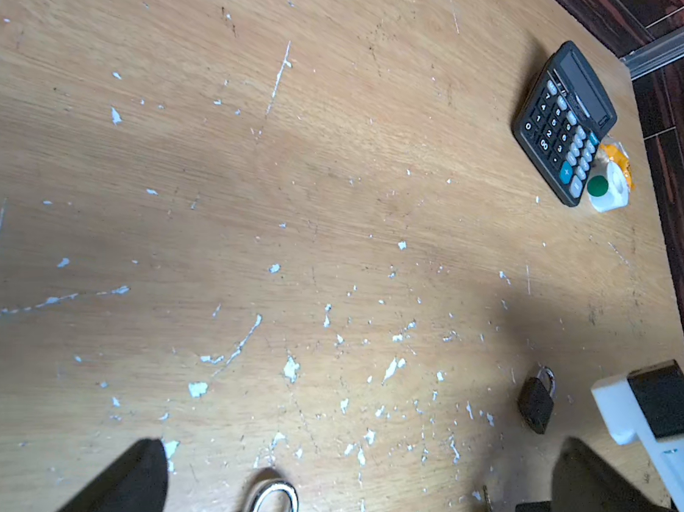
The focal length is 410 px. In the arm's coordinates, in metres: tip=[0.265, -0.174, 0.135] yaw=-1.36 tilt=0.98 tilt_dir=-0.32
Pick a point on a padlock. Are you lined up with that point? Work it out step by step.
Padlock: pixel (537, 397)
Where the gripper would land if it went straight down: (183, 424)
Error right in the image ≈ 0.277 m
Error up in the image ≈ 0.004 m
Image right, in the arm's axes = (cos(yaw), sin(yaw)) = (cos(-1.36), sin(-1.36)) = (0.209, -0.978)
Image up, in the arm's axes = (-sin(yaw), cos(yaw)) = (0.978, 0.209)
Move = error right * image right + error up * image up = 0.277 * (0.209, -0.978) + 0.004 * (0.978, 0.209) = (0.062, -0.270) m
New position = tip + move = (0.265, -0.174) + (0.062, -0.270) = (0.327, -0.444) m
Length of the move = sqrt(0.062^2 + (-0.270)^2) = 0.277 m
Lined up (within 0.02 m)? 0.277 >= 0.02, so no
